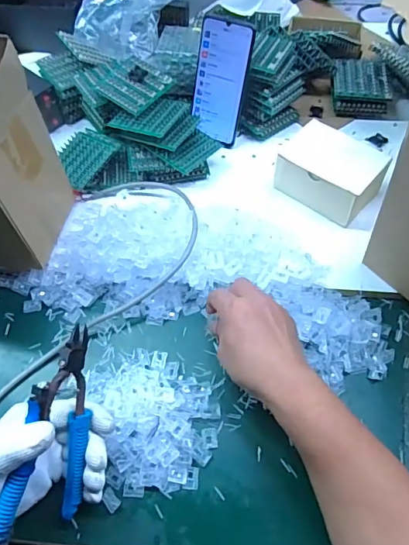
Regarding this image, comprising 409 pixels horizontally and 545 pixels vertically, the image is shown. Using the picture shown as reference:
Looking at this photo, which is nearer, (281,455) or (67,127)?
(281,455)

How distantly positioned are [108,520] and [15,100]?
1.416 ft

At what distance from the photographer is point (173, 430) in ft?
1.537

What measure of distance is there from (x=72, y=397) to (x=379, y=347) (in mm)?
341

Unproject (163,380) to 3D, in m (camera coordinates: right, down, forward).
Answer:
(-0.045, 0.119, 0.500)

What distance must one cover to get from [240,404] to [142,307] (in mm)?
163

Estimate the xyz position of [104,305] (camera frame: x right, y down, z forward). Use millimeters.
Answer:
(-124, 41, 560)

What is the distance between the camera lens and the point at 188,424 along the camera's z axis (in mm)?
477

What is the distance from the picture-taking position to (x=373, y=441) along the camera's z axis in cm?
39.5

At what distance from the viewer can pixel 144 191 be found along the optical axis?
0.648 meters

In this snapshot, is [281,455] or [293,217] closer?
[281,455]

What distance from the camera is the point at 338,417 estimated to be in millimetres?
407

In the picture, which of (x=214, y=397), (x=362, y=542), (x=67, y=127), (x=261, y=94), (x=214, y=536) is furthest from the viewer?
(x=67, y=127)

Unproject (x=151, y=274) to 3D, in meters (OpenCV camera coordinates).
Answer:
(-0.065, 0.002, 0.554)

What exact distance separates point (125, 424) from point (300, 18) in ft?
2.303

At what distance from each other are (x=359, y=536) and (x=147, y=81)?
0.594 m

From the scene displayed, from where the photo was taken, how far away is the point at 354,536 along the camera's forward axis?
38.1 cm

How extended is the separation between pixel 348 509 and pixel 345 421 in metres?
0.072

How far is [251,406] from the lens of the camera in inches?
19.62

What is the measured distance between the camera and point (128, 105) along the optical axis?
62.6 centimetres

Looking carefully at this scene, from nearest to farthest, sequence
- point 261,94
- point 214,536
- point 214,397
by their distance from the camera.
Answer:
1. point 214,536
2. point 214,397
3. point 261,94

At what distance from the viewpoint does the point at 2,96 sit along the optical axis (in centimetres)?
44.4
